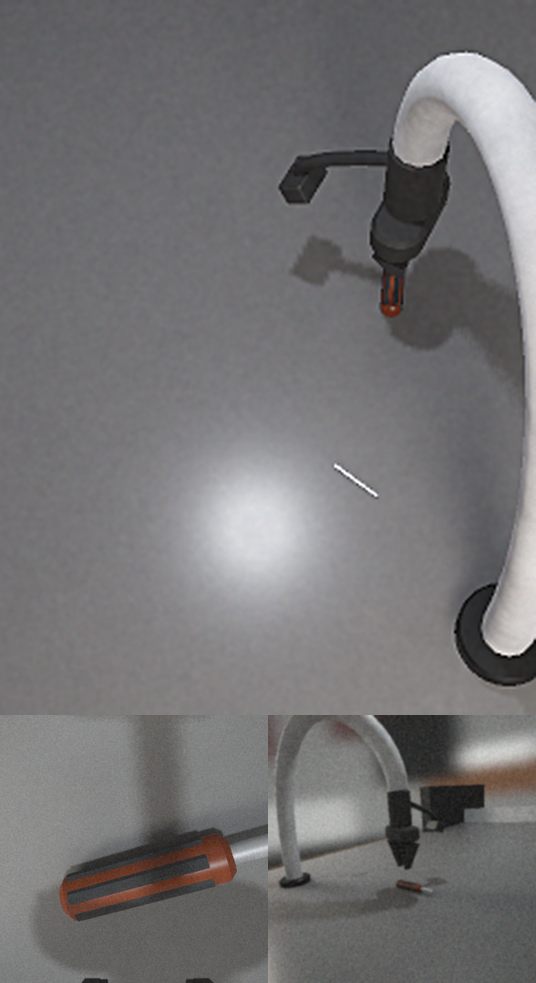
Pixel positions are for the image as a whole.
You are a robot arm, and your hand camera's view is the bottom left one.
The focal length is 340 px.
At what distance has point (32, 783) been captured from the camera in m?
0.14

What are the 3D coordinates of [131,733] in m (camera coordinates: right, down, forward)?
(-0.001, -0.044, 0.129)

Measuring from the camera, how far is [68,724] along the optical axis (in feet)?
0.41

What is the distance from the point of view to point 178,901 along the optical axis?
17.6 cm

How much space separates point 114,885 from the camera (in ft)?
0.47

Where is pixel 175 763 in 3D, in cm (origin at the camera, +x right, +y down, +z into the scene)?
(1.6, -3.4, 13.7)

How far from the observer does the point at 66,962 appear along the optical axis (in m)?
0.20

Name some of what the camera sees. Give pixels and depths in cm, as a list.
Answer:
- screwdriver (169, 871): 14.0 cm

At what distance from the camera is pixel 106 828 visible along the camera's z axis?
152 millimetres

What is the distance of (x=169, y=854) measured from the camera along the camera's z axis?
0.14 meters

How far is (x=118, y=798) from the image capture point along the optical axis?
14.4 cm
